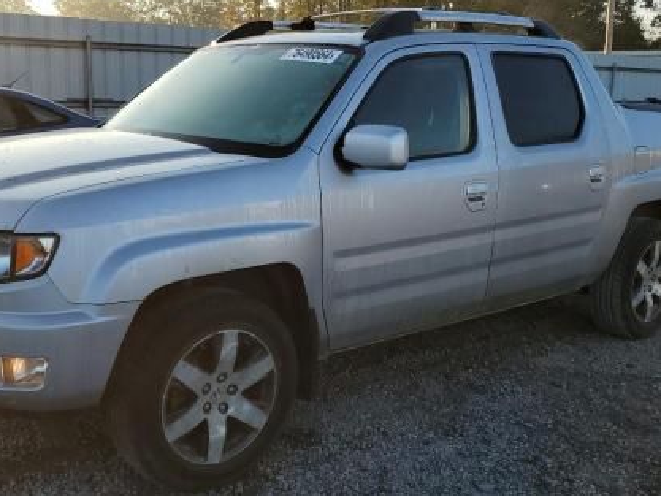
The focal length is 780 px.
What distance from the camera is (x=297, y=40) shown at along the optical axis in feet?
12.2

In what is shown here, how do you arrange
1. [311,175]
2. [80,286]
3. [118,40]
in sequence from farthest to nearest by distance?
[118,40]
[311,175]
[80,286]

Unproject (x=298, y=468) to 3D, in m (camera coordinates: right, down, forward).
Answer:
(-0.13, 0.90, 3.18)

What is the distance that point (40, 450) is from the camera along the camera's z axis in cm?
318

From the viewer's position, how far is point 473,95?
3748mm

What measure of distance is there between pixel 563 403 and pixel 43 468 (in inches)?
98.0

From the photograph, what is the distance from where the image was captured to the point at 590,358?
182 inches

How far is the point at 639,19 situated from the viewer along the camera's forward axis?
62702mm

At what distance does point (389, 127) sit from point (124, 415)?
1.46 meters

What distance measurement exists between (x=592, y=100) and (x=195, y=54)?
2228 millimetres

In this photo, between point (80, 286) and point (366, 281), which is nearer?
point (80, 286)

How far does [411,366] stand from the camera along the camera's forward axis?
4363 mm

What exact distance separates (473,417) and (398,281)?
821mm

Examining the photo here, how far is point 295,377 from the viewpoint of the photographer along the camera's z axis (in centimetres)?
310

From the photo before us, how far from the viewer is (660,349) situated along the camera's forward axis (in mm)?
4850

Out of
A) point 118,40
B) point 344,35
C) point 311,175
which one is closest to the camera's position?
point 311,175

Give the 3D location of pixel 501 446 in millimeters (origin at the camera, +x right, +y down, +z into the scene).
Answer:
(753, 874, 3469)

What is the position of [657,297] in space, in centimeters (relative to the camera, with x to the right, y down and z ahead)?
(206, 31, 502)

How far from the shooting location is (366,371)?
428 cm

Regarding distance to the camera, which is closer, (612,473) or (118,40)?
(612,473)

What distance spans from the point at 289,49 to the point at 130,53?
10122 millimetres

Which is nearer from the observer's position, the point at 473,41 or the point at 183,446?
the point at 183,446

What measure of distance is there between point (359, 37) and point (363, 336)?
135cm
